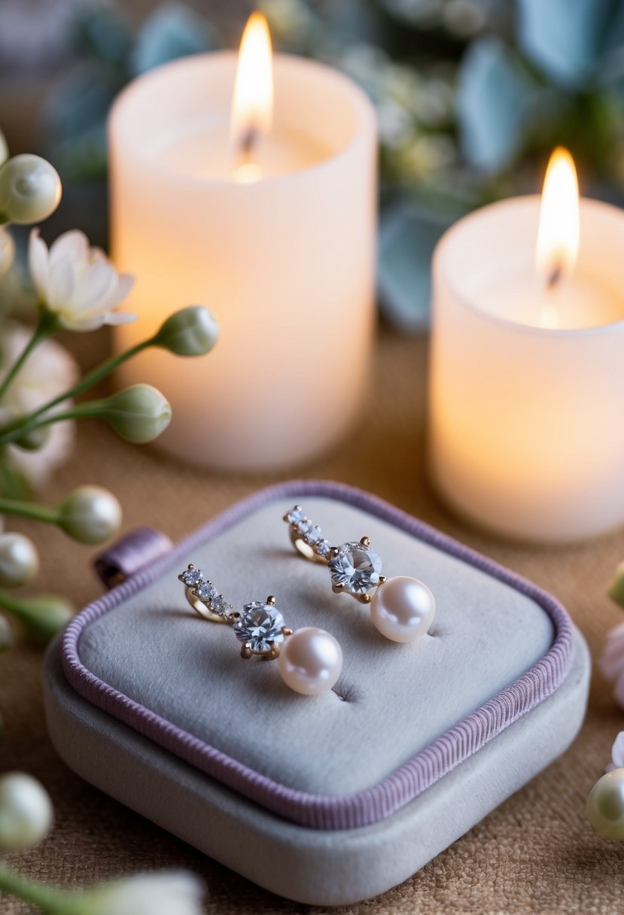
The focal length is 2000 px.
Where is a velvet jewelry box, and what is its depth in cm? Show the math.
Pixel: (340, 741)
Edge pixels: (47, 704), (585, 697)
Size in the image = sqrt((585 - 47)^2 + (704 - 697)^2) = 538 px
Physical size ≈ 7.5 cm
Distance = focal length * physical size / size in the image = 2000 * 7.5 / 538 = 27.9 cm
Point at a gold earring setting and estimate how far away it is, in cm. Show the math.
Pixel: (271, 636)
Edge pixels: (178, 576), (336, 679)
Size in the image = sqrt((336 - 178)^2 + (679 - 576)^2) = 189 px
Physical size ≈ 2.6 cm
Distance = focal length * physical size / size in the image = 2000 * 2.6 / 189 = 27.5 cm
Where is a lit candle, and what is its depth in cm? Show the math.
Pixel: (249, 248)
Edge pixels: (253, 17), (271, 467)
Size in the image = sqrt((271 - 253)^2 + (467 - 17)^2) = 450 px
Physical size ≈ 7.8 cm
Distance = focal length * physical size / size in the image = 2000 * 7.8 / 450 = 34.7 cm
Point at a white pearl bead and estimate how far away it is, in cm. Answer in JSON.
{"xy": [403, 609], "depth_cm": 27.9}
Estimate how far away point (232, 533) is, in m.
0.304
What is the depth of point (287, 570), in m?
0.295
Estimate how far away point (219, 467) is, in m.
0.356
